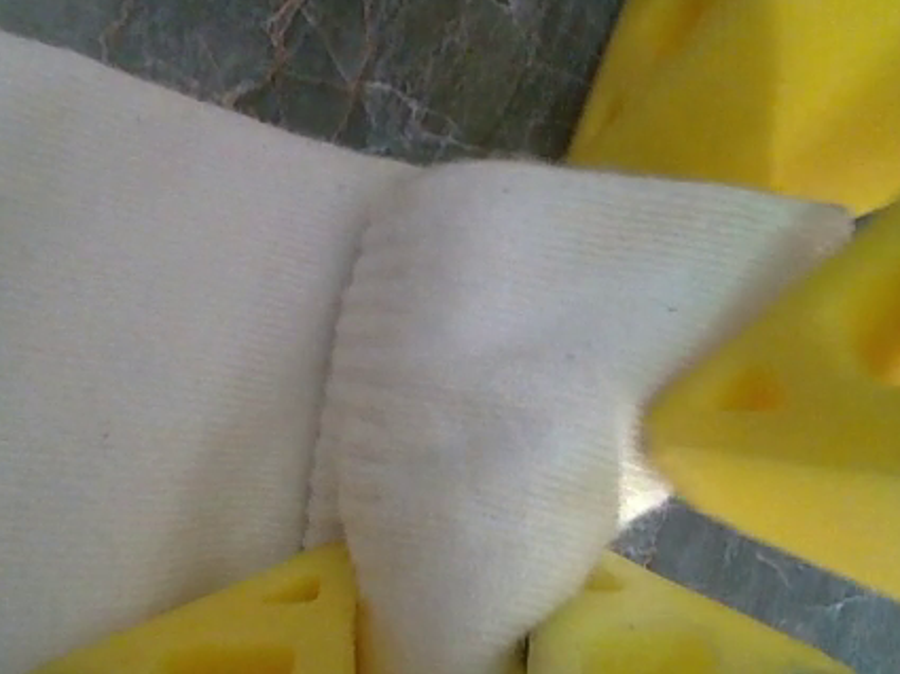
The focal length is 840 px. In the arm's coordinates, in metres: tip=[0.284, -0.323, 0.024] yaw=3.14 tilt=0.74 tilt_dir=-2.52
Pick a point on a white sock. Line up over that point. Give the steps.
White sock: pixel (492, 380)
Spot straight below the gripper: (380, 547)
Offset right in the picture ~ -0.006 m (measured in the arm's xy plane; from this camera angle, the point appears right of the landing spot)
Offset up in the picture ~ 0.026 m
Picture right, in the arm's axes = (cos(yaw), sin(yaw)) = (cos(3.14), sin(3.14)) = (-1.000, 0.002)
Picture up, in the arm's axes = (-sin(yaw), cos(yaw)) = (-0.002, -1.000)
Move = offset right * picture right + offset up * picture up = -0.006 * (-1.000, 0.002) + 0.026 * (-0.002, -1.000) = (0.006, -0.026) m
Goal = tip + move = (0.284, -0.323) + (0.006, -0.026) = (0.290, -0.349) m
Distance to move = sqrt(0.006**2 + (-0.026)**2) = 0.027 m
Lined up before the move (within 0.02 m)? 0.027 >= 0.02, so no
